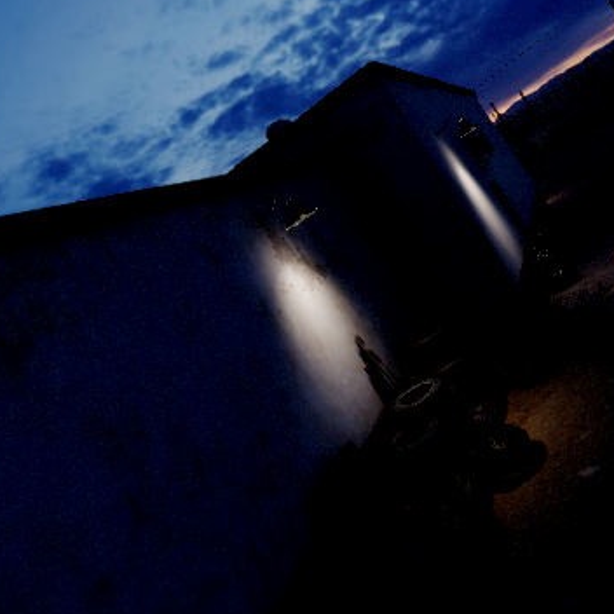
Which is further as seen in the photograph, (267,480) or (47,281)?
(267,480)

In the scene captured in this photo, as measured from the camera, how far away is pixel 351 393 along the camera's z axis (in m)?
6.79

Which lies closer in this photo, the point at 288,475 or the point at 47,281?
the point at 47,281

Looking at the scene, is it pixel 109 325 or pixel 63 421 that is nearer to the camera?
pixel 63 421

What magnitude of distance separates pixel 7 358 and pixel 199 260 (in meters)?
2.29

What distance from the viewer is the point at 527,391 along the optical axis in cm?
748

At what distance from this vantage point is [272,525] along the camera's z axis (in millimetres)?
4901

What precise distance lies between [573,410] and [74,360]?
5051 mm

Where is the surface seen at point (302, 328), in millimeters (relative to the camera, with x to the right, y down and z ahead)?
(-61, 202, 6564)

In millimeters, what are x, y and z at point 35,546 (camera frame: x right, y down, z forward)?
(-1526, 1303, 3356)

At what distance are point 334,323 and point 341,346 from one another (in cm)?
30

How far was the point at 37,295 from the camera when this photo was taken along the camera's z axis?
396 centimetres

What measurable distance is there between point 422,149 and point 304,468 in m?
5.47

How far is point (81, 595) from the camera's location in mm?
3463

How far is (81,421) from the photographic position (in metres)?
3.87

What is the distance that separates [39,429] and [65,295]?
101 cm

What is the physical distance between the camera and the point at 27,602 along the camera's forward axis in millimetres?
3223

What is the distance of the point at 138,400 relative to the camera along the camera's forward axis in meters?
4.32

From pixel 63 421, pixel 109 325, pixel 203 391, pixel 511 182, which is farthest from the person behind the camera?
pixel 511 182

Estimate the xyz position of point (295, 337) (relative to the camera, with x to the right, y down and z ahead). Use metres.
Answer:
(-0.14, 0.29, 6.37)

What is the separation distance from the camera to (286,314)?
253 inches

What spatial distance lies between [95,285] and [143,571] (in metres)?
2.01

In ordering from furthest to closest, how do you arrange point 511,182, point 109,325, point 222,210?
point 511,182, point 222,210, point 109,325
